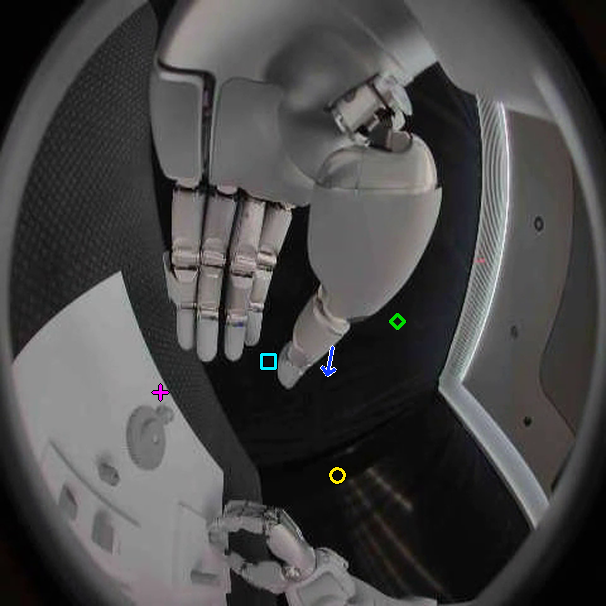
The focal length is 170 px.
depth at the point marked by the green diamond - 83 cm.
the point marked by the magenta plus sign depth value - 19 cm.
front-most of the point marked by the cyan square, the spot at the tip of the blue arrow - The point marked by the cyan square.
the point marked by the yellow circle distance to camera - 92 cm.
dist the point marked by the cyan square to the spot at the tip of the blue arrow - 31 cm.
